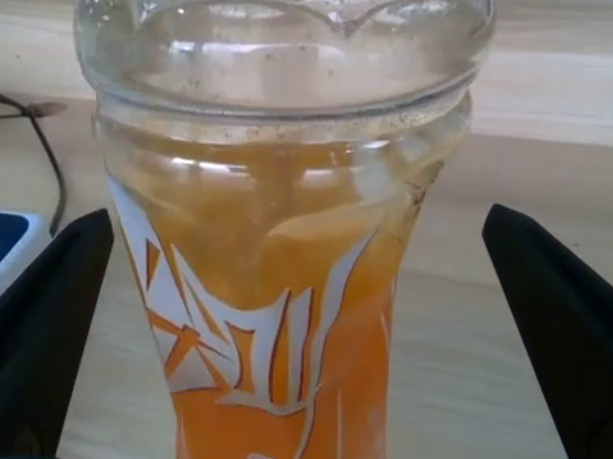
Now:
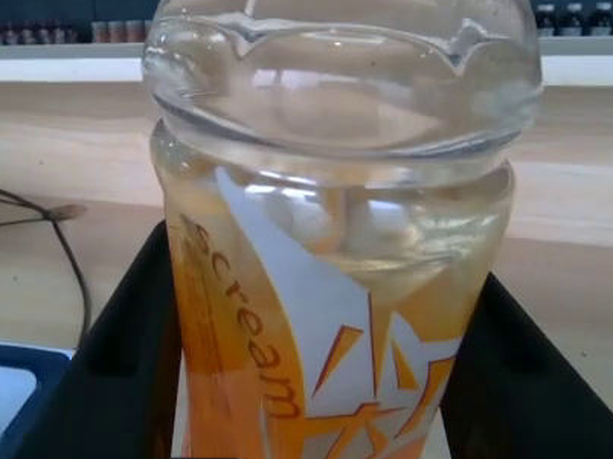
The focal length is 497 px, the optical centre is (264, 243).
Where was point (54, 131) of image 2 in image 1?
[29, 20]
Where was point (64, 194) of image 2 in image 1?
[43, 90]
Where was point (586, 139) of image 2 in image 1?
[600, 25]
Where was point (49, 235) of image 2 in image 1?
[27, 131]
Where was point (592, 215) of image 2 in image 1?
[597, 113]
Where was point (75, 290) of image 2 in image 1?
[52, 181]
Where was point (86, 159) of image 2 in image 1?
[64, 51]
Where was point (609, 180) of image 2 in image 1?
out of view
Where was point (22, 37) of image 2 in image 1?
out of view
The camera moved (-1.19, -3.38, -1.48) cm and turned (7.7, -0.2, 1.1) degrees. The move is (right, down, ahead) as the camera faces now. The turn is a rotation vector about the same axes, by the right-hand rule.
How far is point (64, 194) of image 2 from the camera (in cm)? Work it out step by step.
Match in image 1: (43, 90)
Lens distortion: small
With the camera's turn undone = (43, 90) rotated by (-7.7, 0.2, -1.1) degrees = (50, 165)
Disparity in y = 165 - 194 = -29 px
Pixels from centre = 165 - 243 = -78 px
Depth = (focal length * move down - pixels from centre * move ahead) / disparity = (497 * (-3.38) - (-78) * (-1.48)) / (-29) = (-1679.86 - 115.44) / (-29) = -1795.3 / (-29) = 61.9 cm
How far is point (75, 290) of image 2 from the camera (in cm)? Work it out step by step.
Match in image 1: (52, 181)
Lens distortion: small
With the camera's turn undone = (52, 181) rotated by (-7.7, 0.2, -1.1) degrees = (55, 252)
Disparity in y = 252 - 290 = -38 px
Pixels from centre = 252 - 243 = 9 px
Depth = (focal length * move down - pixels from centre * move ahead) / disparity = (497 * (-3.38) - 9 * (-1.48)) / (-38) = (-1679.86 - (-13.32)) / (-38) = -1666.54 / (-38) = 43.9 cm
